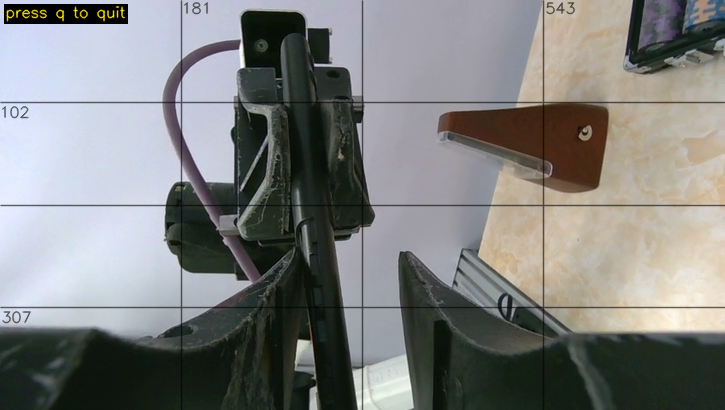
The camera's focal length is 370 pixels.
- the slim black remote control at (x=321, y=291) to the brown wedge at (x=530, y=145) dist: 40.3 centimeters.
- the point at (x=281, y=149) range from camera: 13.1 centimeters.
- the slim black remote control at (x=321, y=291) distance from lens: 11.7 centimeters.
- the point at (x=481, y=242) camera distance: 76.2 centimeters.
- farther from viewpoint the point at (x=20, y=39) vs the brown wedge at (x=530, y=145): The point at (x=20, y=39).
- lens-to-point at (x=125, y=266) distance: 64.5 centimeters.
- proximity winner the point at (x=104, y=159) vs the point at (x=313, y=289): The point at (x=313, y=289).
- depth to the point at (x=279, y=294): 10.3 centimeters.
